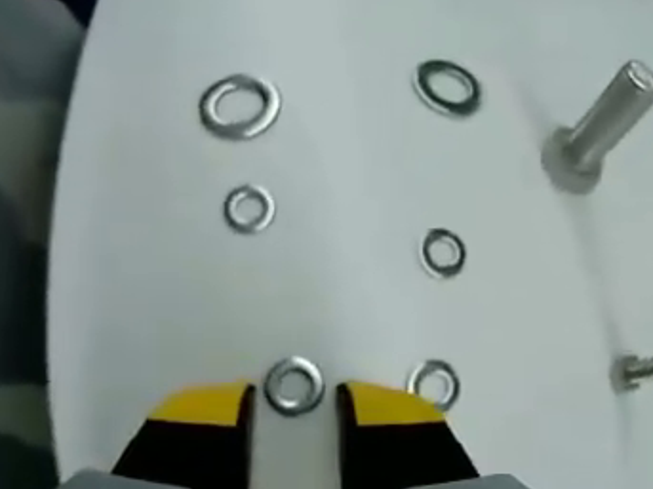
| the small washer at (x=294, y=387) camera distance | 12.9 cm |
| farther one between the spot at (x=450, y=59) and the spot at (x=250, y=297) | the spot at (x=450, y=59) |
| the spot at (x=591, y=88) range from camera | 19.6 cm |
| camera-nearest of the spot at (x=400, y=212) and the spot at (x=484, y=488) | the spot at (x=484, y=488) |
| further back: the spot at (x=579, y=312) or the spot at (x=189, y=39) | the spot at (x=189, y=39) |
